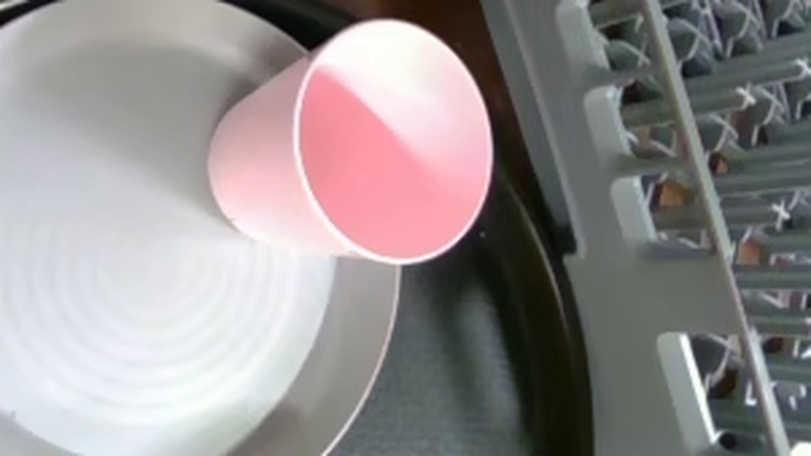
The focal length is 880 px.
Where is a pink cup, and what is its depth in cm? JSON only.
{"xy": [359, 147], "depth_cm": 32.3}
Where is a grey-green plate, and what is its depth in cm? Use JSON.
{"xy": [49, 330], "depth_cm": 29.0}
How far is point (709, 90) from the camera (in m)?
0.464
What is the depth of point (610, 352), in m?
0.398
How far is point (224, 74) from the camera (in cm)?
33.3
